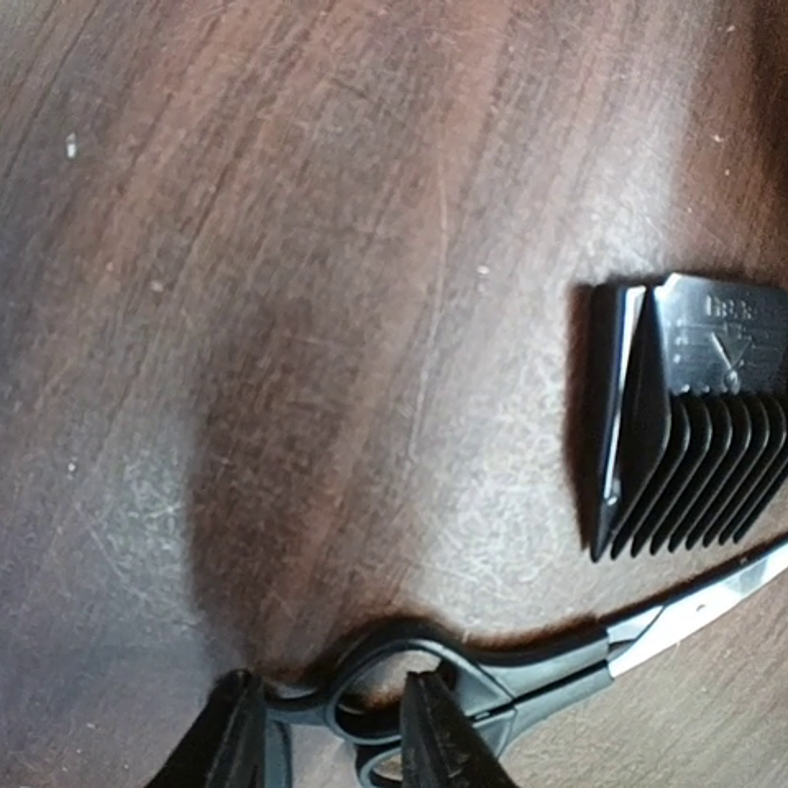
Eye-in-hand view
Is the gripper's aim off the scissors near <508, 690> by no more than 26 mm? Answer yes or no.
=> no
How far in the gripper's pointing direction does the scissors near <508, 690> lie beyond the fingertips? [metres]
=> Close to 0.006 m.
